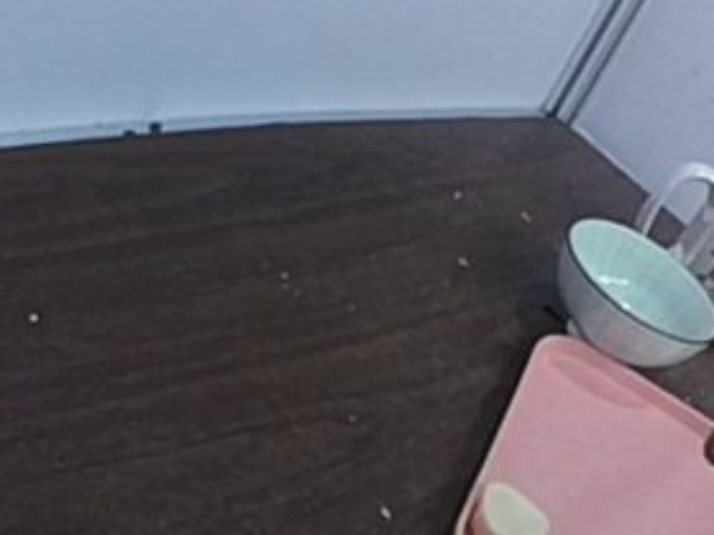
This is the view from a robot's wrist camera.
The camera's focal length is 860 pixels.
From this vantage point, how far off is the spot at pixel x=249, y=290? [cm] 44.3 cm
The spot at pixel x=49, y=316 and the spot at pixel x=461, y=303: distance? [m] 0.244 m
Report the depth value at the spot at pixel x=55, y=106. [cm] 50.9 cm
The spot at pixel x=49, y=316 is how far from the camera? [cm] 37.5 cm
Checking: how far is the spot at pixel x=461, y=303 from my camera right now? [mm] 511 mm
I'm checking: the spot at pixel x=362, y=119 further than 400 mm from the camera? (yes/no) yes
